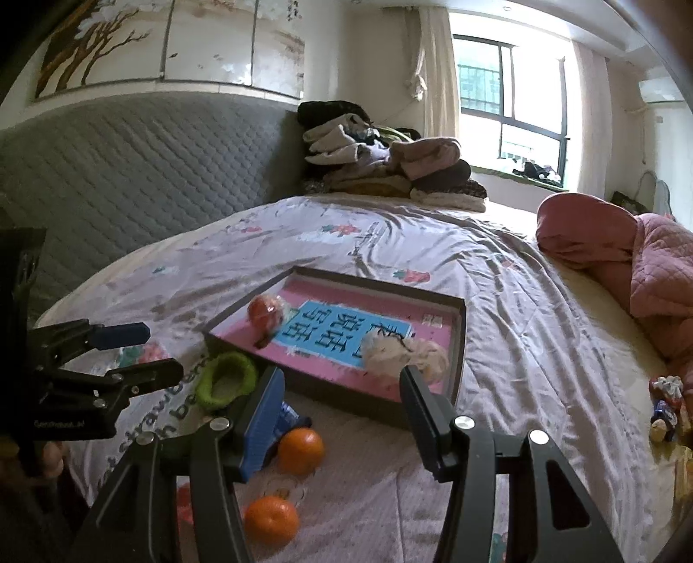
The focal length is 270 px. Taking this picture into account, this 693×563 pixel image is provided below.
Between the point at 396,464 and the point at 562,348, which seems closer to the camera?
the point at 396,464

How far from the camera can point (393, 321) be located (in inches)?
14.80

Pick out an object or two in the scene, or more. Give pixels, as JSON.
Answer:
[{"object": "grey quilted headboard", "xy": [130, 173]}]

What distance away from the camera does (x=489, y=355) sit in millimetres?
310

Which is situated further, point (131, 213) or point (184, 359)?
point (131, 213)

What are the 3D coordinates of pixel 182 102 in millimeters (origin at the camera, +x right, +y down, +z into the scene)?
(-604, -752, 640)

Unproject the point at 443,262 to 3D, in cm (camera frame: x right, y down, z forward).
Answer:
(22.0, -9.0, 55.5)

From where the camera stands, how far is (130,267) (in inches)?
19.99

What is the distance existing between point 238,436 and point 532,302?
1.715ft

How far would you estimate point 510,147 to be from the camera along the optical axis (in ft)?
8.027

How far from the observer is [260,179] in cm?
111.7

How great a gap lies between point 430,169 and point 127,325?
1.280 m

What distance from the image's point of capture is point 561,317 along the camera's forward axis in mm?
360

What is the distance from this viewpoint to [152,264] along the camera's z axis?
0.522 meters

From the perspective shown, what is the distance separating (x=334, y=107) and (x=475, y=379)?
5.172 ft

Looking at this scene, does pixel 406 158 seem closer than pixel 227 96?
No

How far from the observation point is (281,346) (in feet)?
1.068

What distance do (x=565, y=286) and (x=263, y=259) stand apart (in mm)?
710
